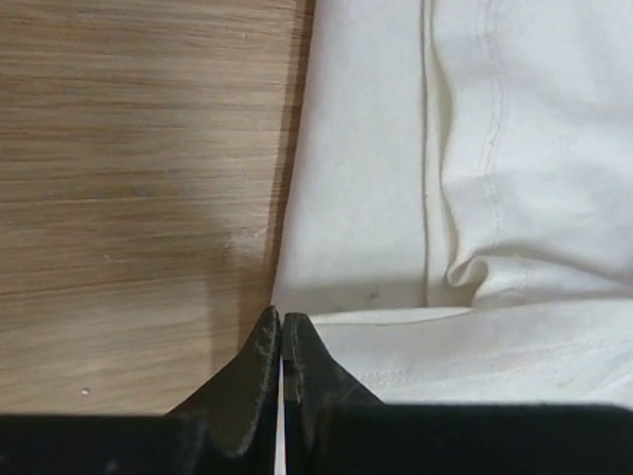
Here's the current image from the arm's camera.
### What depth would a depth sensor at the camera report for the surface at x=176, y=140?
141 millimeters

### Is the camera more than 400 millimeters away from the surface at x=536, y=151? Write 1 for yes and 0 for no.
0

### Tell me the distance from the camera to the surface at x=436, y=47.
162 millimeters

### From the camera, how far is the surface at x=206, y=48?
136 millimeters

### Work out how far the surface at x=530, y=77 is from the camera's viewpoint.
178 millimeters

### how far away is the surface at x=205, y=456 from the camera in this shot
37 millimeters

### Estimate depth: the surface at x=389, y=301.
188 millimeters

